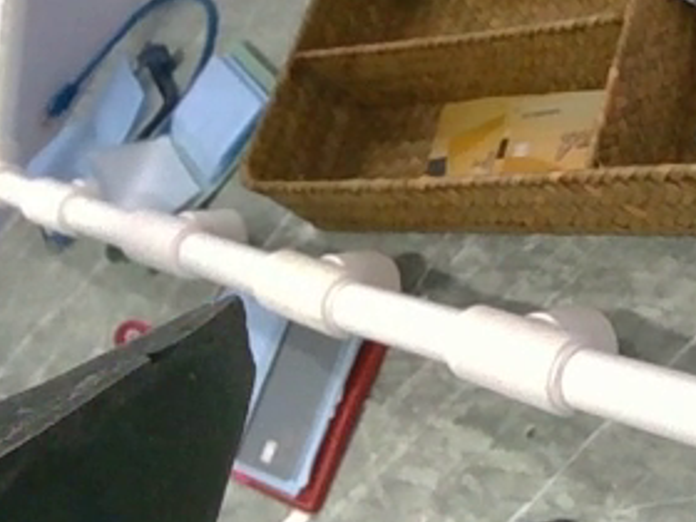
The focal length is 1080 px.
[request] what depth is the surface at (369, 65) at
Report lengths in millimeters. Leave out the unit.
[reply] 623
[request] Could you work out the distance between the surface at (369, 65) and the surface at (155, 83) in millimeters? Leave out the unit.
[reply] 303
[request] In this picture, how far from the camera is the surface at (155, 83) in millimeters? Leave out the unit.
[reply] 882
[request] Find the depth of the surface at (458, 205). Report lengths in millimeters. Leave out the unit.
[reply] 533
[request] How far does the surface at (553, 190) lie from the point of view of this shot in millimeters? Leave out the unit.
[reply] 473
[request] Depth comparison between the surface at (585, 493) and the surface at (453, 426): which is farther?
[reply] surface at (453, 426)
